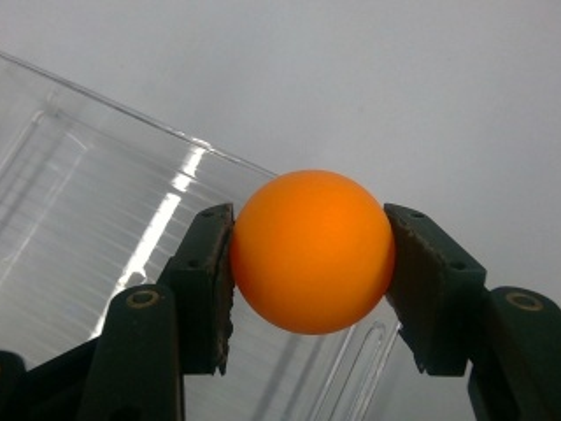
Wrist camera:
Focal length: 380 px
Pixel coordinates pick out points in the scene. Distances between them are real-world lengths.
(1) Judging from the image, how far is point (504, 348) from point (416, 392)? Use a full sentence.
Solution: The segment joining point (504, 348) and point (416, 392) has a length of 8.1 in.
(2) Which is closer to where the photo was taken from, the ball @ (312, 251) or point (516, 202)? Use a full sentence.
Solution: Looking at the ball @ (312, 251) and point (516, 202), what sits nearer the lens is the ball @ (312, 251).
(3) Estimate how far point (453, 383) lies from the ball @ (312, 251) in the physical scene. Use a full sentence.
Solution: From the ball @ (312, 251) to point (453, 383) it is 8.2 in.
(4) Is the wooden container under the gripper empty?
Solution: The container isn't wooden; it looks like clear plastic, and nothing can be seen in the visible part of it.
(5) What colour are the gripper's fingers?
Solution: The gripper's fingers are black.
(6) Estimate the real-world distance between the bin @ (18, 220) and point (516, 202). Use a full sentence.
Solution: The distance from the bin @ (18, 220) to point (516, 202) is 13.0 in.
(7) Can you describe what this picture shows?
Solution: A robot gripper holds a plain orange ball between its two dark fingers, above a clear plastic container on a pale grey surface.
